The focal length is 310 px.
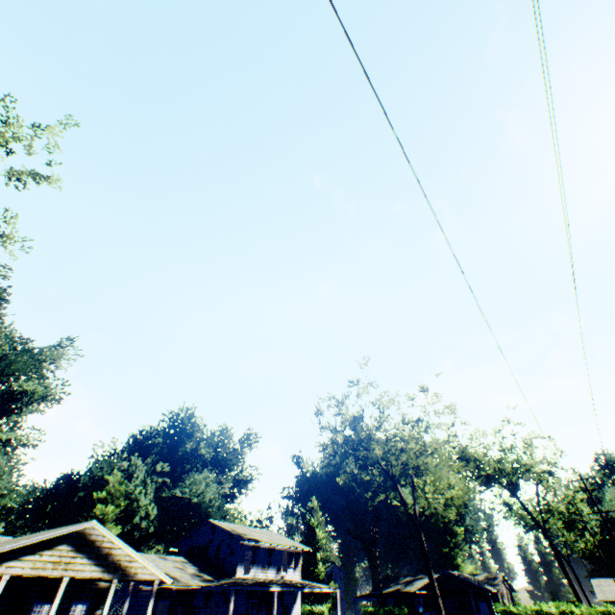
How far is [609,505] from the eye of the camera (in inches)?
2547

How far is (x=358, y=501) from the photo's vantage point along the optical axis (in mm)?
72375

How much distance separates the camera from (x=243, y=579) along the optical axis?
90.3ft

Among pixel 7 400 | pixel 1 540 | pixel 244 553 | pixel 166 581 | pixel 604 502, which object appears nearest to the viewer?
pixel 166 581

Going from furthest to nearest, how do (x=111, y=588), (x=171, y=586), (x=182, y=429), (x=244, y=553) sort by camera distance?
(x=182, y=429)
(x=244, y=553)
(x=171, y=586)
(x=111, y=588)

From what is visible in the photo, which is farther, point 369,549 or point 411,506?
point 369,549

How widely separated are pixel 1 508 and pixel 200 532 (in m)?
55.2

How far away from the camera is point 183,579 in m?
25.4

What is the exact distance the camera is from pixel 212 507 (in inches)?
1699

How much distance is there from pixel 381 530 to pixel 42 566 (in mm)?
79277

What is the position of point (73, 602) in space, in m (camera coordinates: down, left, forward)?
(17.57, 13.91, 18.28)

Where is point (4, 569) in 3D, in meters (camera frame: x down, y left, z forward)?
(11.54, 13.36, 13.55)

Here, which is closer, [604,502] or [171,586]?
[171,586]

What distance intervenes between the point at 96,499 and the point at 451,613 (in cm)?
5454

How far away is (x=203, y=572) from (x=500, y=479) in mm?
45994

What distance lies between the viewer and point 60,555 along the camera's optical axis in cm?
1512

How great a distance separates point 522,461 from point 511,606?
23.6 m

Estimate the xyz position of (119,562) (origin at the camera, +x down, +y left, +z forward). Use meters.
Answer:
(14.00, 10.31, 16.88)

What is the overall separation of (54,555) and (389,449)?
24961 millimetres

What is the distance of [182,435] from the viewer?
175 ft

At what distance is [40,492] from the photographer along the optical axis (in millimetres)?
46844

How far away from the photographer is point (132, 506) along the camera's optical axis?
4181cm
